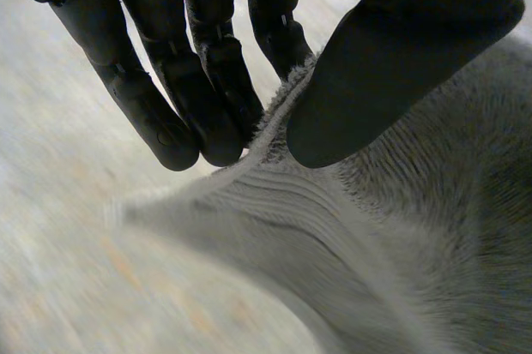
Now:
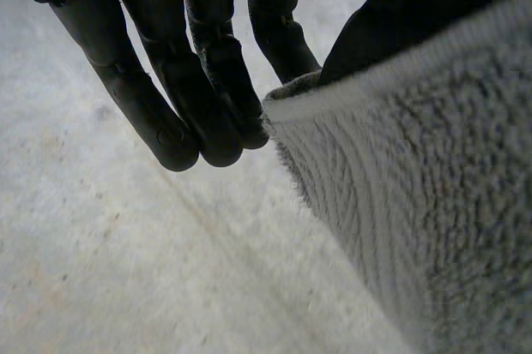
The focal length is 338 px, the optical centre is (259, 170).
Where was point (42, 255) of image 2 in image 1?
[83, 154]
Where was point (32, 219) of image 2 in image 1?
[68, 123]
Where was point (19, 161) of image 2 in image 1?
[48, 70]
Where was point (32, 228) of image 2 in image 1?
[69, 131]
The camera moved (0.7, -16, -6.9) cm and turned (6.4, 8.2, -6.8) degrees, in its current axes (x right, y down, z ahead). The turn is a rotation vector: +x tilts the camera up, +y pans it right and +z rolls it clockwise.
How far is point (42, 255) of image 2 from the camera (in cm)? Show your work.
Same point in image 1: (83, 154)
Lens distortion: small
Corrected for the turn = (83, 154) rotated by (-6.4, -8.2, 6.8) degrees = (18, 166)
Disparity in y = 166 - 255 = -89 px
Pixels from centre = 166 - 170 = -4 px
Depth = (focal length * move down - pixels from centre * move ahead) / disparity = (338 * (-16) - (-4) * (-6.9)) / (-89) = (-5408 - 27.6) / (-89) = -5435.6 / (-89) = 61.1 cm
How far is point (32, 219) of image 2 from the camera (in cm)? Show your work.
Same point in image 1: (68, 123)
Lens distortion: small
Corrected for the turn = (68, 123) rotated by (-6.4, -8.2, 6.8) degrees = (7, 131)
Disparity in y = 131 - 219 = -88 px
Pixels from centre = 131 - 170 = -39 px
Depth = (focal length * move down - pixels from centre * move ahead) / disparity = (338 * (-16) - (-39) * (-6.9)) / (-88) = (-5408 - 269.1) / (-88) = -5677.1 / (-88) = 64.5 cm
